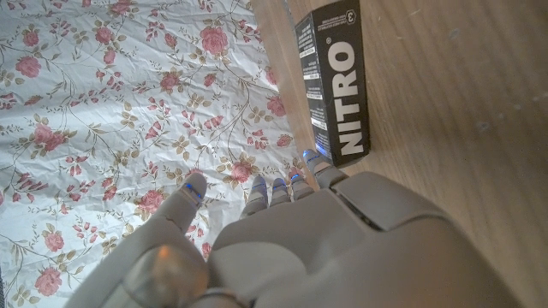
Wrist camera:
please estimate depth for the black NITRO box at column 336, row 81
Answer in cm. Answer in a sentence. From the lens, the black NITRO box at column 336, row 81 is about 16.5 cm away.
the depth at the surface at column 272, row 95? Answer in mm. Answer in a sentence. The estimated depth of the surface at column 272, row 95 from the camera is 564 mm.
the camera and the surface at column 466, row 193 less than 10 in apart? yes
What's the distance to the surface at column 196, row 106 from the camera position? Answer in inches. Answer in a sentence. Seen from the camera, the surface at column 196, row 106 lies at a depth of 21.3 in.
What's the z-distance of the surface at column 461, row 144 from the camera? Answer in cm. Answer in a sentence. The z-distance from the camera to the surface at column 461, row 144 is 10.8 cm.
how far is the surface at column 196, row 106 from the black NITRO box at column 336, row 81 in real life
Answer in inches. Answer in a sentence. The Euclidean distance from the black NITRO box at column 336, row 81 to the surface at column 196, row 106 measures 18.3 in.
